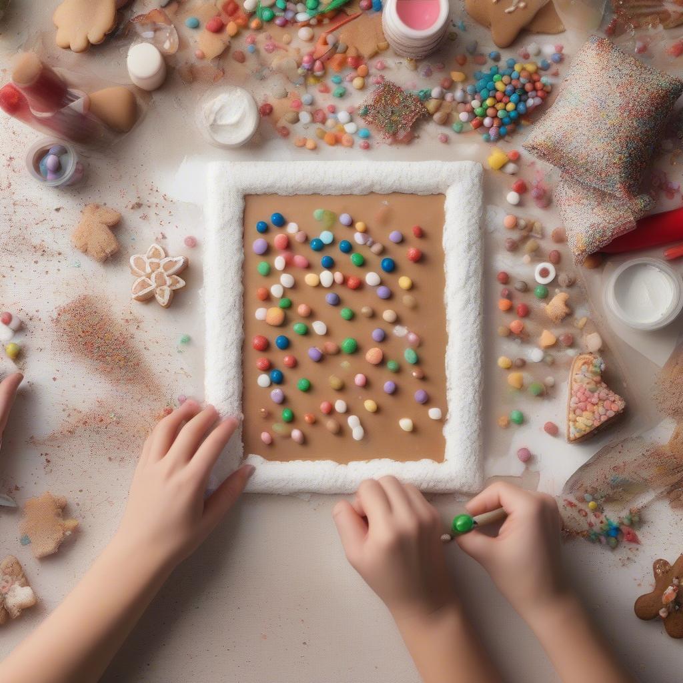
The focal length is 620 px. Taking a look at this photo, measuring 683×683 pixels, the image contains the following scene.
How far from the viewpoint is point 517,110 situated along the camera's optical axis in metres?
0.87

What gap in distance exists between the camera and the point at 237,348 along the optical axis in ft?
2.86

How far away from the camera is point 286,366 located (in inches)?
34.5

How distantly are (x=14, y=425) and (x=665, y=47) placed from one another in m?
1.07

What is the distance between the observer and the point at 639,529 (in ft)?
2.87

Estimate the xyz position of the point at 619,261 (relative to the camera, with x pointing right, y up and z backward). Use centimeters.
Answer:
(39, 11, -88)

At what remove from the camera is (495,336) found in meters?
0.89

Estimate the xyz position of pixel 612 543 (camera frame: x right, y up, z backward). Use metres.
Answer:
(0.38, -0.28, -0.87)

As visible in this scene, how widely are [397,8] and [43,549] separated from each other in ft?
2.92

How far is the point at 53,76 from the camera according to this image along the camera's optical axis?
2.66 feet

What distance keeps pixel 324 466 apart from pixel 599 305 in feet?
1.48

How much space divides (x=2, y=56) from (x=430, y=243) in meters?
0.68

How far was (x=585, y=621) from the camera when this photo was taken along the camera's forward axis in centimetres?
81

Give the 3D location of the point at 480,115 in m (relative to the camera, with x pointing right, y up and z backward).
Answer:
(0.20, 0.32, -0.88)

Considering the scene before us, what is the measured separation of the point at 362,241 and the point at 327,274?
0.22ft

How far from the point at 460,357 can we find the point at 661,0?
569 millimetres

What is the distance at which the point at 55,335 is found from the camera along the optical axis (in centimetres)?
90

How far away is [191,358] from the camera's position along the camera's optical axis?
89 cm
